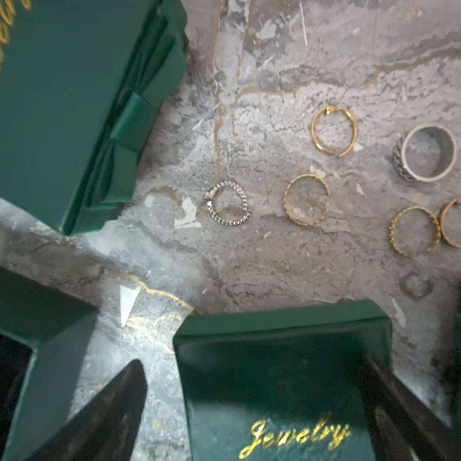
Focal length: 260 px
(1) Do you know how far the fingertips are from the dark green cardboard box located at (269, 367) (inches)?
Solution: 0.2
